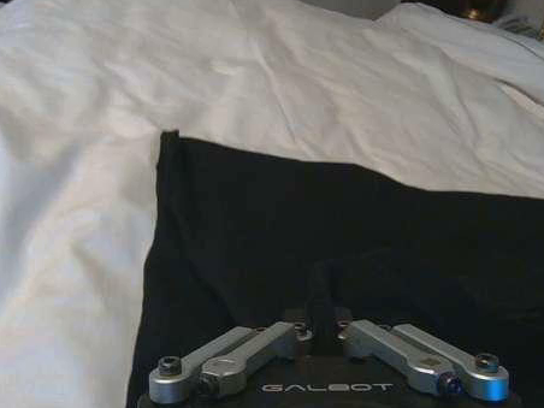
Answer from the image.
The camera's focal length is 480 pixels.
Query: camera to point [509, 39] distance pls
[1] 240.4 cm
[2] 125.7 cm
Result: 2
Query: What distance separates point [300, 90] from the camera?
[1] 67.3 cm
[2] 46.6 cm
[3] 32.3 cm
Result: 1
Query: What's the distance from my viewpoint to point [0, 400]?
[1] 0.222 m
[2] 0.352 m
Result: 1
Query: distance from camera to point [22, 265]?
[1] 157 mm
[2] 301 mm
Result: 2
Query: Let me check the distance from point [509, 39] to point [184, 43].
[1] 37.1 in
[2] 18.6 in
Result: 1
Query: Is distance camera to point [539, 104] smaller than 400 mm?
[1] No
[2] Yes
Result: 1
